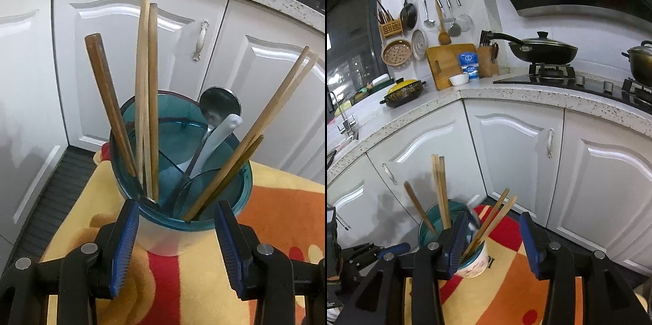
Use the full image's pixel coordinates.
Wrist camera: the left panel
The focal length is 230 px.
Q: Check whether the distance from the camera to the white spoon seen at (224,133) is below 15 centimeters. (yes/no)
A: No.
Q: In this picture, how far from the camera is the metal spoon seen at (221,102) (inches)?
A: 7.5 inches.
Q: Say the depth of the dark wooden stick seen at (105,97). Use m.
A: 0.142 meters.
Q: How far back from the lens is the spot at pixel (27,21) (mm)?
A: 397 millimeters.
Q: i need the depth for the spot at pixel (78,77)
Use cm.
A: 63.3 centimeters.
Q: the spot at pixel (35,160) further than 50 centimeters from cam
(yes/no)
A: Yes.
